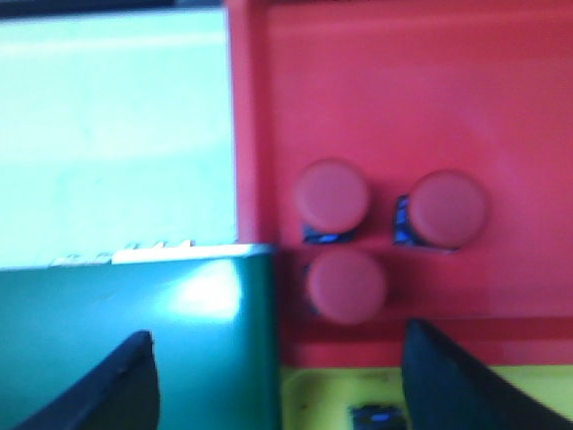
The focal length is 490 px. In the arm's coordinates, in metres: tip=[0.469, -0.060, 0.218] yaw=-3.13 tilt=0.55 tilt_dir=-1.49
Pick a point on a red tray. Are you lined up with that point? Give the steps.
Red tray: pixel (408, 89)
Spot straight below the gripper: (296, 339)
Offset right in the picture ≈ 0.076 m
Offset up in the picture ≈ 0.156 m
Picture right, in the arm's axes = (cos(yaw), sin(yaw)) = (cos(-3.13), sin(-3.13)) = (-1.000, -0.012)
Picture up, in the arm's axes = (-sin(yaw), cos(yaw)) = (0.012, -1.000)
Move = offset right × picture right + offset up × picture up = 0.076 × (-1.000, -0.012) + 0.156 × (0.012, -1.000) = (-0.074, -0.157) m
New position = tip + move = (0.469, -0.060) + (-0.074, -0.157) = (0.395, -0.217) m
Distance to move = √((-0.074)² + (-0.157)²) = 0.174 m
Lined up (within 0.02 m)? 0.174 ≥ 0.02, so no
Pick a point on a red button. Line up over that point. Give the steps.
Red button: pixel (345, 281)
Spot straight below the gripper: (296, 339)
Offset right in the picture ≈ 0.024 m
Offset up in the picture ≈ 0.028 m
Picture right, in the arm's axes = (cos(yaw), sin(yaw)) = (cos(-3.13), sin(-3.13)) = (-1.000, -0.012)
Picture up, in the arm's axes = (-sin(yaw), cos(yaw)) = (0.012, -1.000)
Move = offset right × picture right + offset up × picture up = 0.024 × (-1.000, -0.012) + 0.028 × (0.012, -1.000) = (-0.024, -0.028) m
New position = tip + move = (0.469, -0.060) + (-0.024, -0.028) = (0.445, -0.088) m
Distance to move = √((-0.024)² + (-0.028)²) = 0.037 m
Lined up before the move (within 0.02 m)? 0.037 ≥ 0.02, so no
